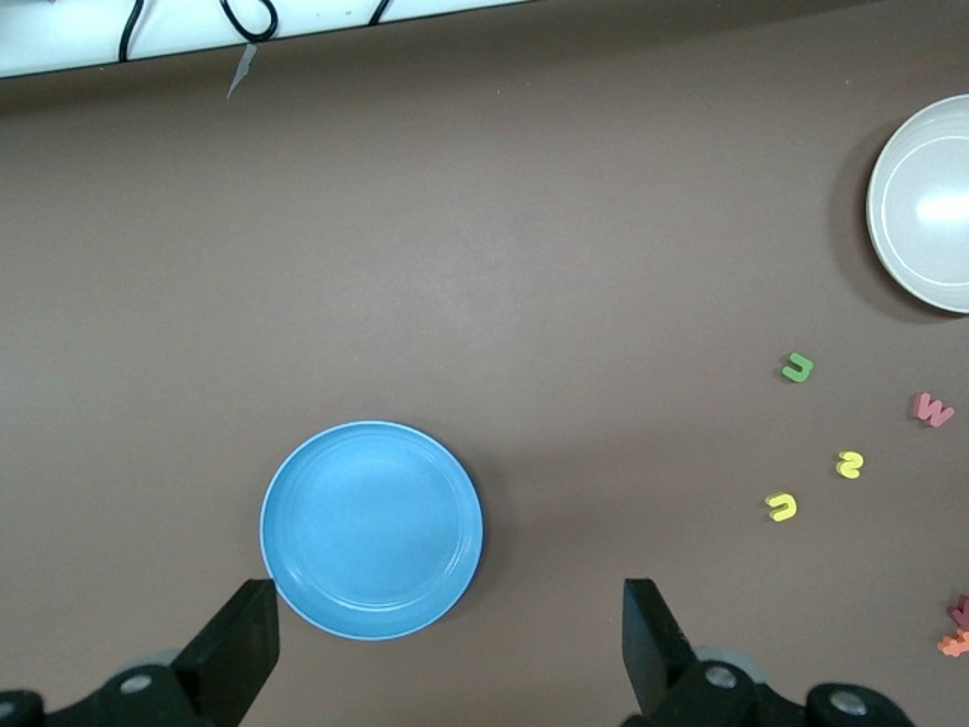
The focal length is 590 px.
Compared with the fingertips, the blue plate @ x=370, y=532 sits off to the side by ten centimetres left.
